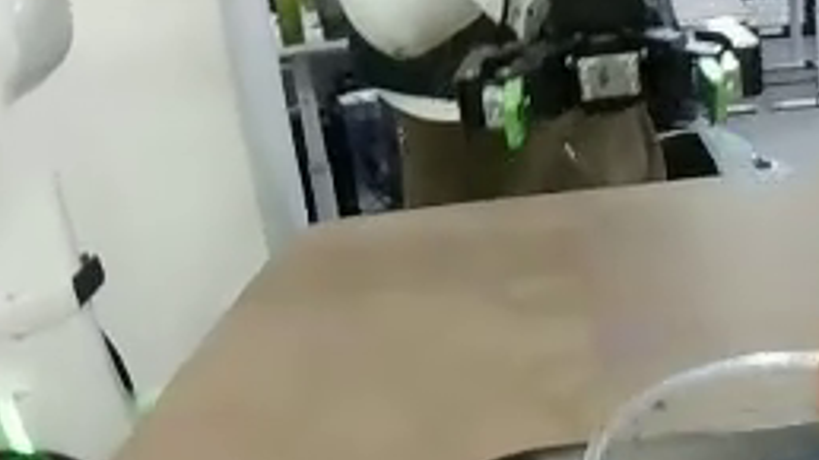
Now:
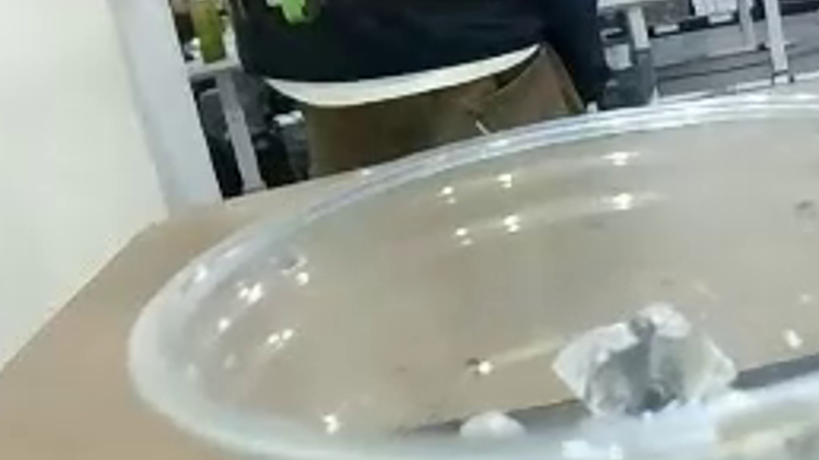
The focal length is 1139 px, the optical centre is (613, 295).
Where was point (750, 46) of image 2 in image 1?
[798, 61]
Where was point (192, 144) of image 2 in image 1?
[281, 126]
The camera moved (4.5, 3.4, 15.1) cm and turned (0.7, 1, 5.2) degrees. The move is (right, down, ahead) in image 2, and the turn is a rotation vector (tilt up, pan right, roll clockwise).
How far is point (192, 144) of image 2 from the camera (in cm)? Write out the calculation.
In image 1: (281, 126)
Lens distortion: too large to triangulate
Depth by eye ≈ 170.2 cm
